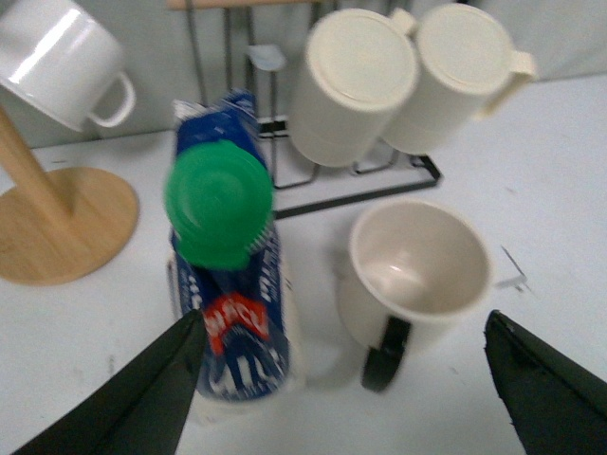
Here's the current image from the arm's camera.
<question>does point (383, 377) sit closer to the lens than point (128, 166) does
A) No
B) Yes</question>
<answer>B) Yes</answer>
<question>how much further is point (443, 268) than the small white mug near (62, 57) from the cam
A) 0.221 m
B) 0.062 m
C) 0.415 m
D) 0.117 m</question>
<answer>B) 0.062 m</answer>
<question>So how far away from us is the green cap near (217, 204) in this picture?
A) 0.101 m
B) 0.049 m</question>
<answer>A) 0.101 m</answer>
<question>Can you tell me which is farther away, the wooden mug tree near (56, 222) or point (545, 141)?
A) the wooden mug tree near (56, 222)
B) point (545, 141)</question>
<answer>B) point (545, 141)</answer>
<question>How far from the camera would you say point (417, 151) is?
A) 0.337 m
B) 0.235 m</question>
<answer>A) 0.337 m</answer>
<question>Checking: how far is point (15, 287) from my camera right now?
A) 2.741 m
B) 0.296 m
C) 1.305 m
D) 0.621 m</question>
<answer>B) 0.296 m</answer>
<question>So how far away from us is point (88, 49) in this picture?
A) 0.691 m
B) 0.236 m
C) 0.404 m
D) 1.181 m</question>
<answer>B) 0.236 m</answer>
